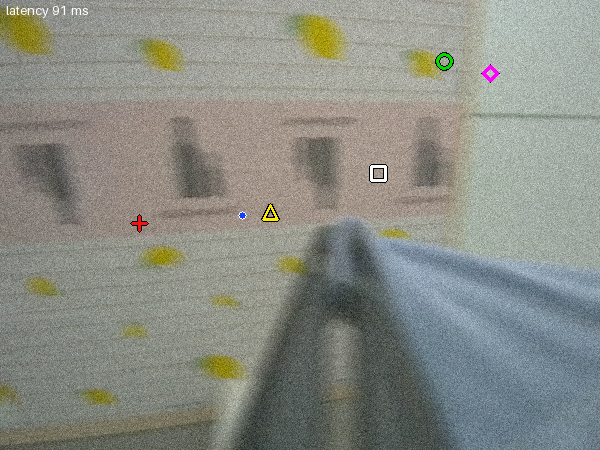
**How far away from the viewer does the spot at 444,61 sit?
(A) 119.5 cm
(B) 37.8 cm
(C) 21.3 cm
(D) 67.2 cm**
(D) 67.2 cm

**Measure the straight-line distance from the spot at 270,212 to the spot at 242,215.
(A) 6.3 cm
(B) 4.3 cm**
(A) 6.3 cm

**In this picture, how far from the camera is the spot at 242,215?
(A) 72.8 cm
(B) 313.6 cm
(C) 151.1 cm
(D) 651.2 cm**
(A) 72.8 cm

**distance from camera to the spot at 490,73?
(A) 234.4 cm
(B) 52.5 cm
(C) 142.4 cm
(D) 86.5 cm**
(D) 86.5 cm

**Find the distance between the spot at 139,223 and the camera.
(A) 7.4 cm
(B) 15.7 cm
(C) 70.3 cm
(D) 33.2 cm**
(C) 70.3 cm

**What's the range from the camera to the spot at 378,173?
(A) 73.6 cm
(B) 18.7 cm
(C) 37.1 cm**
(A) 73.6 cm

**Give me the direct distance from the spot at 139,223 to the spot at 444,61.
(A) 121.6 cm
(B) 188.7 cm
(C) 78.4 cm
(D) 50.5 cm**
(C) 78.4 cm

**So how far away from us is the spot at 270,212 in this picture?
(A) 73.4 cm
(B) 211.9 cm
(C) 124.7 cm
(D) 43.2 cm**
(A) 73.4 cm

